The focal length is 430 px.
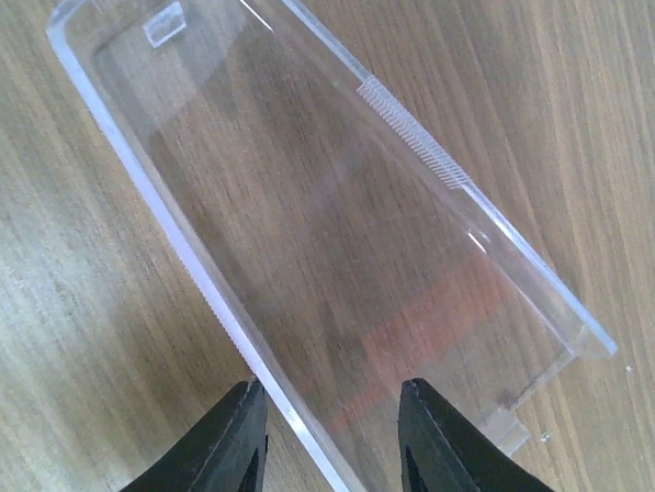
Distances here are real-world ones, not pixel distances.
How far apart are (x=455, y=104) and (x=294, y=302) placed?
2.50 inches

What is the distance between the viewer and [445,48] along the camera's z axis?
10.6 centimetres

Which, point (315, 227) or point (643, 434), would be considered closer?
point (315, 227)

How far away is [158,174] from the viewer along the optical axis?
3.55 inches

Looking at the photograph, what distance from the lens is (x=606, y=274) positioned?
0.128m

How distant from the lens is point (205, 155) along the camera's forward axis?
0.304ft

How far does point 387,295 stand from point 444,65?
5.9 centimetres

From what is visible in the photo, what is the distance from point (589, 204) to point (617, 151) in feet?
0.060

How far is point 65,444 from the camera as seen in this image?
0.090m

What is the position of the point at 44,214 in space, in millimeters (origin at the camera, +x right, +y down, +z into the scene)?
(-56, -6, 85)

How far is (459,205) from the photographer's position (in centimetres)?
11.1

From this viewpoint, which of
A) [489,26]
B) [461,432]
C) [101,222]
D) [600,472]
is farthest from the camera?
[600,472]

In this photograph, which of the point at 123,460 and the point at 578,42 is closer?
the point at 123,460

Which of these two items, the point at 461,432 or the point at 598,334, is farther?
the point at 598,334

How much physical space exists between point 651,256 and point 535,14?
8.1cm

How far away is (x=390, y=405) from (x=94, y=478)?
70 millimetres

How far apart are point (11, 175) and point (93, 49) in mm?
29

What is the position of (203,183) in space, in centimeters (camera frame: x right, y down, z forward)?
(-2.7, -1.3, 9.3)

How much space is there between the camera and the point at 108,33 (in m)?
0.085

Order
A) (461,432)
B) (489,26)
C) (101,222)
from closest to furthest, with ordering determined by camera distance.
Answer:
1. (461,432)
2. (101,222)
3. (489,26)

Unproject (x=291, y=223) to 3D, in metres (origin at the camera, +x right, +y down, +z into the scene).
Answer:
(-0.008, -0.005, 0.099)

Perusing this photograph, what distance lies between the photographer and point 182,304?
94mm

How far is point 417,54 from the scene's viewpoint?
0.104 m
